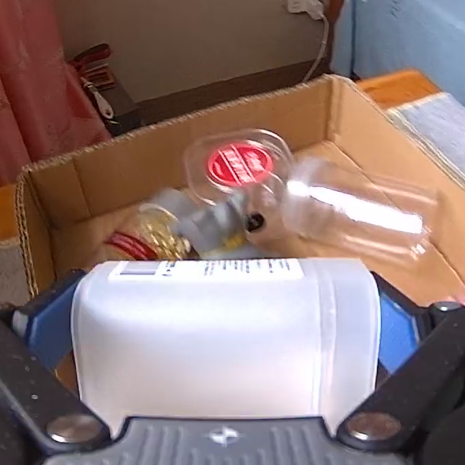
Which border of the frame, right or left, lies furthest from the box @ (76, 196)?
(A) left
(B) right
B
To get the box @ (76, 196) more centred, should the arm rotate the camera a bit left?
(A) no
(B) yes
B
